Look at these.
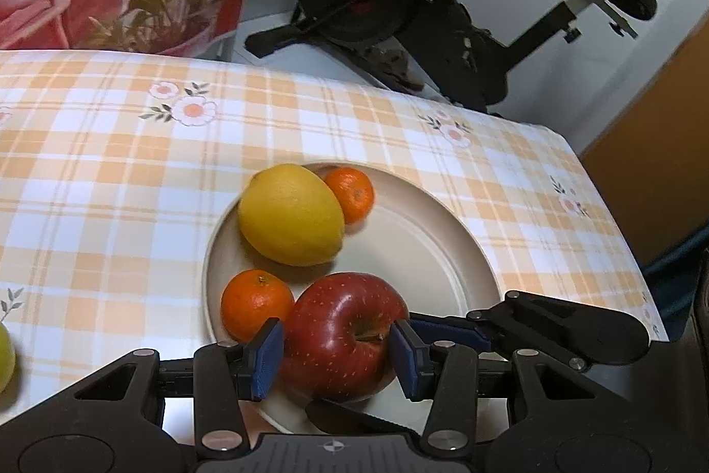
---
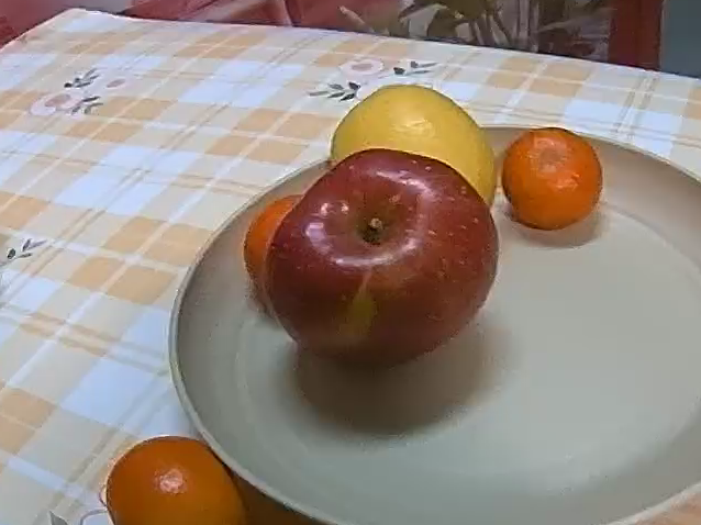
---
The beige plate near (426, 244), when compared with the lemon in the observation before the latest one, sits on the right.
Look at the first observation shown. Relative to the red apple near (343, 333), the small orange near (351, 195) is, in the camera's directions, 0.3 inches to the right, 2.6 inches up and 4.0 inches forward.
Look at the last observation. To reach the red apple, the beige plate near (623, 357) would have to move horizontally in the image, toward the left.
